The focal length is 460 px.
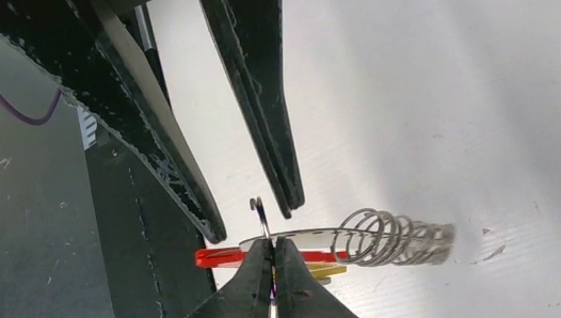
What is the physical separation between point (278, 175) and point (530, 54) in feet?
0.908

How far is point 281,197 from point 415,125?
0.248 m

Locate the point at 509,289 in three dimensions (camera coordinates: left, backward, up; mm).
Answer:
(-156, -306, -89)

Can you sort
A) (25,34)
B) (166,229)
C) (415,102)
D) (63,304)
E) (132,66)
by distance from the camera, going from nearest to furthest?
1. (25,34)
2. (132,66)
3. (415,102)
4. (166,229)
5. (63,304)

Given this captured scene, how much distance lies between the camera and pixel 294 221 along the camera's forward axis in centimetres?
39.2

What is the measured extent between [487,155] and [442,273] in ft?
0.299

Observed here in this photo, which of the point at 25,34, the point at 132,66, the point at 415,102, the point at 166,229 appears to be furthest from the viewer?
the point at 166,229

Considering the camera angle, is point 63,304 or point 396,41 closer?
point 396,41

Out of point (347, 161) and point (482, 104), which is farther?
point (347, 161)

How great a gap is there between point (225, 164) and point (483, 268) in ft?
0.788

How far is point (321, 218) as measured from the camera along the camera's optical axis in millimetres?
382

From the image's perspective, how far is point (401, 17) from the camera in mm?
382

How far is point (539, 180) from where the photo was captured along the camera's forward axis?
31.1cm

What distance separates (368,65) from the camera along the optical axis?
388 mm

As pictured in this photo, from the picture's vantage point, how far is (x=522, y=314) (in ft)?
0.984

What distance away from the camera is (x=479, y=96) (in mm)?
341

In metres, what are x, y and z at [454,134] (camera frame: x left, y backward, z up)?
(-0.129, -0.344, 0.017)

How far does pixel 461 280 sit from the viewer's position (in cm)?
32.2

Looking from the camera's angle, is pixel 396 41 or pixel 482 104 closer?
pixel 482 104

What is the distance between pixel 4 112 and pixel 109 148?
22.8cm

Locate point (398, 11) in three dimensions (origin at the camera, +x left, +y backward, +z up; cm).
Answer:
(-9.6, -38.5, 12.0)

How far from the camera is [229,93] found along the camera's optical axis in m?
0.452

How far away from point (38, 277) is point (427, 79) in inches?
19.14
